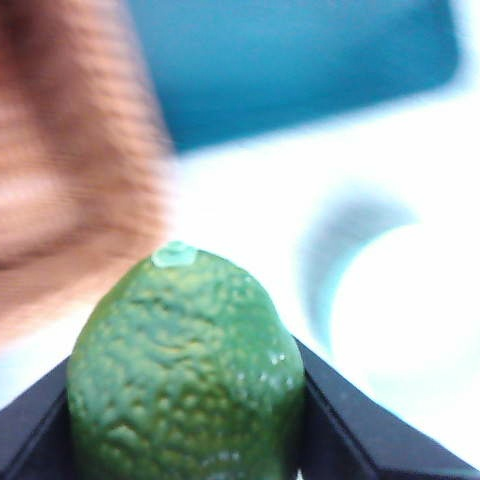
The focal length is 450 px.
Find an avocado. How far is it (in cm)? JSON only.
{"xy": [186, 375], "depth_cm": 7.5}
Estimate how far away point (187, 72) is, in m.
0.294
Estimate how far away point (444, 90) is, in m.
0.348
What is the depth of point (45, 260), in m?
0.256
